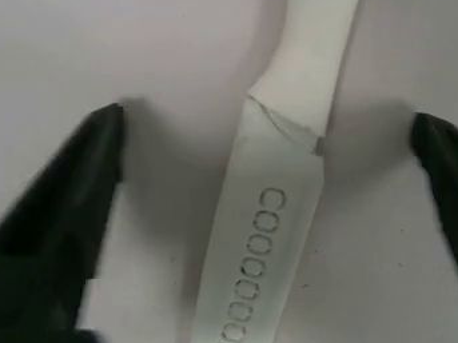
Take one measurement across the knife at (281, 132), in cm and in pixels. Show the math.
True size ≈ 2.5 cm
Opposite edges: (241, 122), (317, 141)
Size in pixels = sqrt((317 - 241)^2 + (141 - 122)^2) = 78 px
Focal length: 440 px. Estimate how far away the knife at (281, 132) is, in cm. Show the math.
Depth = focal length * true size / size in pixels = 440 * 2.5 / 78 = 14.1 cm
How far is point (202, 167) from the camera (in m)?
0.152
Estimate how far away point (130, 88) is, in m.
0.153
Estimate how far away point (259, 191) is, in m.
0.140
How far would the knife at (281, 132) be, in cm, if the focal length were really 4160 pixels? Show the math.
Depth = focal length * true size / size in pixels = 4160 * 2.5 / 78 = 133.3 cm
